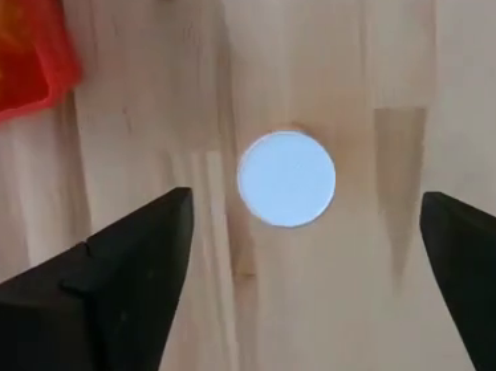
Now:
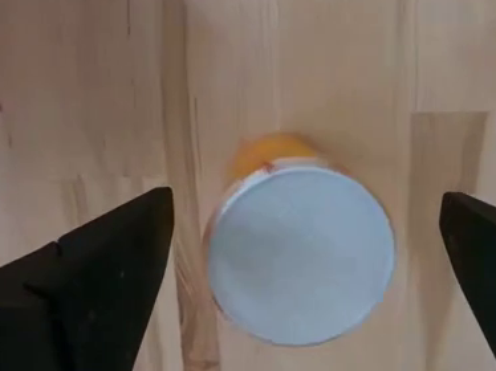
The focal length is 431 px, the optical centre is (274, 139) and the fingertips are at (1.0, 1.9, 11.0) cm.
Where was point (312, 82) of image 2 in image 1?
[308, 90]
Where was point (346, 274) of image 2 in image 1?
[310, 188]
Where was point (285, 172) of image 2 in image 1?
[275, 135]
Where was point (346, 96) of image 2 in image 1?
[331, 98]
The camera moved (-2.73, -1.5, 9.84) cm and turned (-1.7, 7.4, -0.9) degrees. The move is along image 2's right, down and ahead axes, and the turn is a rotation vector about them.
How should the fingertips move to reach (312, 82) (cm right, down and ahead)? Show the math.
In image 1: (308, 90)
Lens distortion: small
Without the rotation = (308, 90) rotated by (1.7, -7.4, 0.9) degrees = (253, 77)
Disparity in x = 253 - 312 = -59 px
Pixels from centre = 253 - 274 = -21 px
Depth = (focal length * move right - pixels from centre * move ahead) / disparity = (431 * (-2.73) - (-21) * 9.84) / (-59) = (-1176.63 - (-206.64)) / (-59) = -969.99 / (-59) = 16.4 cm
Right of the camera = (x - centre x) * depth / focal length = (312 - 274) * 16.4 / 431 = 1.4 cm
Down from the camera = (y - centre y) * depth / focal length = (82 - 139) * 16.4 / 431 = -2.2 cm
From the fingertips = (right, down, depth) - fingertips = (1.4, -2.2, 16.4) - (1.0, 1.9, 11.0) = (0.4, -4.1, 5.4) cm
Would the fingertips close on that exact spot? no
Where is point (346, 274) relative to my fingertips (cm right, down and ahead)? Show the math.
In image 1: (310, 188)
Lens distortion: small
Without the rotation = (310, 188) rotated by (1.7, -7.4, 0.9) degrees = (254, 175)
Disparity in y = 175 - 274 = -99 px
Pixels from centre = 175 - 139 = 36 px
Depth = (focal length * move down - pixels from centre * move ahead) / disparity = (431 * (-1.5) - 36 * 9.84) / (-99) = (-646.5 - 354.24) / (-99) = -1000.74 / (-99) = 10.1 cm
Right of the camera = (x - centre x) * depth / focal length = (346 - 274) * 10.1 / 431 = 1.7 cm
Down from the camera = (y - centre y) * depth / focal length = (274 - 139) * 10.1 / 431 = 3.2 cm
From the fingertips = (right, down, depth) - fingertips = (1.7, 3.2, 10.1) - (1.0, 1.9, 11.0) = (0.7, 1.3, -0.9) cm
Would the fingertips close on that exact spot? yes
